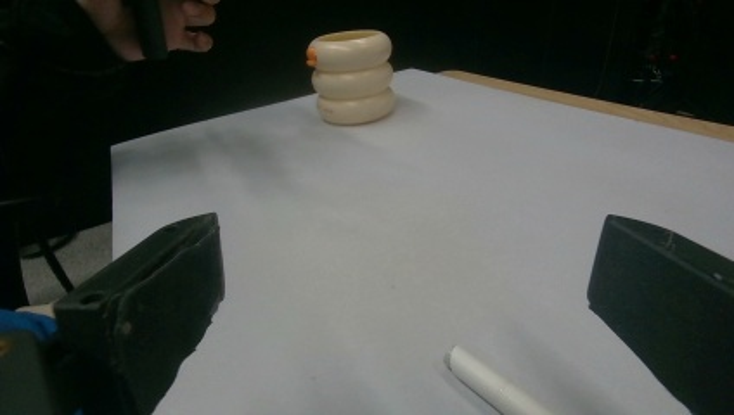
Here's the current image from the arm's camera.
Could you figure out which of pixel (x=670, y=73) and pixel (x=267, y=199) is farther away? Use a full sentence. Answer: When pixel (x=670, y=73) and pixel (x=267, y=199) are compared by camera distance, the farther is pixel (x=670, y=73).
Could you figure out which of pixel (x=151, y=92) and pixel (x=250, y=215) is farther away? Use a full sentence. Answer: When pixel (x=151, y=92) and pixel (x=250, y=215) are compared by camera distance, the farther is pixel (x=151, y=92).
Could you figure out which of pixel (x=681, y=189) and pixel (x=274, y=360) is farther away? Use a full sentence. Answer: When pixel (x=681, y=189) and pixel (x=274, y=360) are compared by camera distance, the farther is pixel (x=681, y=189).
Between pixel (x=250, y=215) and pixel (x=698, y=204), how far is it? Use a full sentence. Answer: Between pixel (x=698, y=204) and pixel (x=250, y=215), the distance is 34.0 centimeters.
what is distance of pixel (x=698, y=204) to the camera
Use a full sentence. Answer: The distance from the camera to pixel (x=698, y=204) comes out to 26.6 centimeters.
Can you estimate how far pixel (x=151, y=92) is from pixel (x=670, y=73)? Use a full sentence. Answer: The straight-line distance between pixel (x=670, y=73) and pixel (x=151, y=92) is 200.3 centimeters.
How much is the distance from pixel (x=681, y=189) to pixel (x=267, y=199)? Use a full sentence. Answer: The Euclidean distance from pixel (x=681, y=189) to pixel (x=267, y=199) measures 33.4 centimeters.
